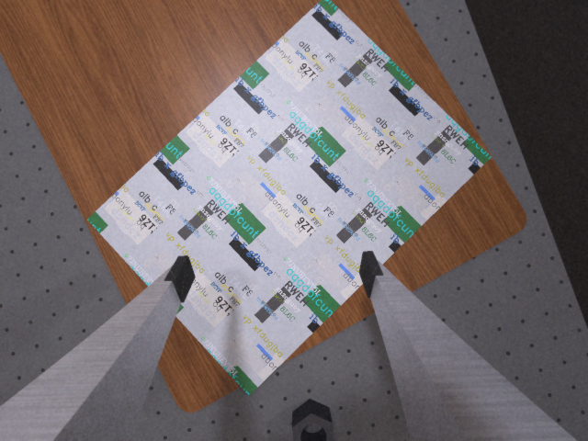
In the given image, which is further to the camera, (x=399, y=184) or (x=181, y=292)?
(x=399, y=184)

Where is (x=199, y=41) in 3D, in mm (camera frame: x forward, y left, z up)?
(218, 87, 164)

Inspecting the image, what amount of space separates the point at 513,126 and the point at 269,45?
0.578 meters

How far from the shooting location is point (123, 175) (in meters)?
0.213

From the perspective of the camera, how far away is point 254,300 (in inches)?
8.11

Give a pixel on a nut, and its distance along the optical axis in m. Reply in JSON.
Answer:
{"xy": [312, 415], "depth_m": 0.187}

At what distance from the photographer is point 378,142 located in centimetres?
21.2

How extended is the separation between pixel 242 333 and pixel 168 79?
237 millimetres

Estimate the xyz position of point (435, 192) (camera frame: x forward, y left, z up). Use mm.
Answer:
(209, -125, 25)

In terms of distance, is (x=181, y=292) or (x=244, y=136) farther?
(x=244, y=136)

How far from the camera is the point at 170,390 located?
203 mm

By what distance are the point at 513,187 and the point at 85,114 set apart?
0.391 meters

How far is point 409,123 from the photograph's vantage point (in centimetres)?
21.2

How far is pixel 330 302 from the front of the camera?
0.205 meters

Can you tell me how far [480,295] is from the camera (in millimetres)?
207

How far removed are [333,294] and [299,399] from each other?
95 millimetres

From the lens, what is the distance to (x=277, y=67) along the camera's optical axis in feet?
0.707
